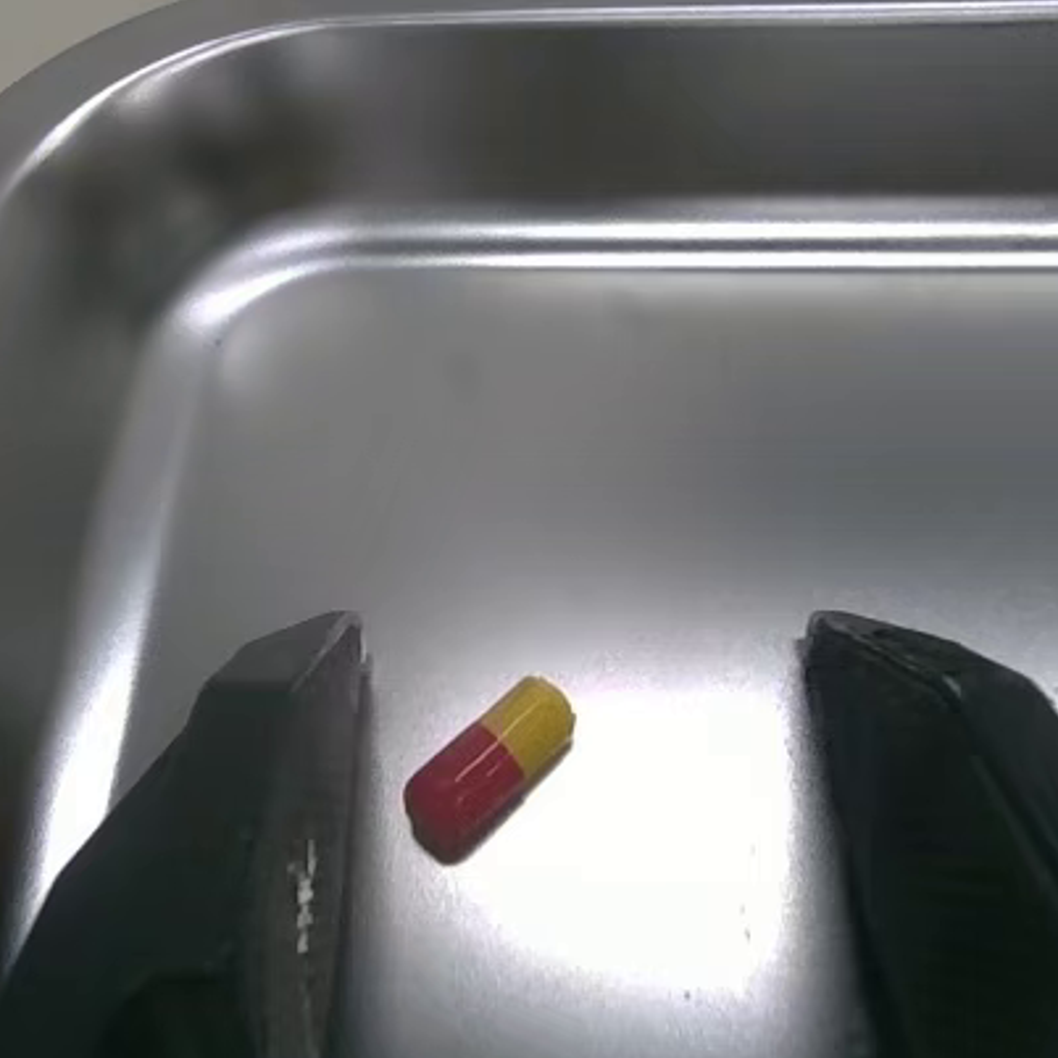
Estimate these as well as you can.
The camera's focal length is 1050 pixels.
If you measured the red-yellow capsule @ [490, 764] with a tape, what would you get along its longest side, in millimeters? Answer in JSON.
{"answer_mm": 19}

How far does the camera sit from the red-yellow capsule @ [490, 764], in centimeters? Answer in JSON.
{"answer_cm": 9}

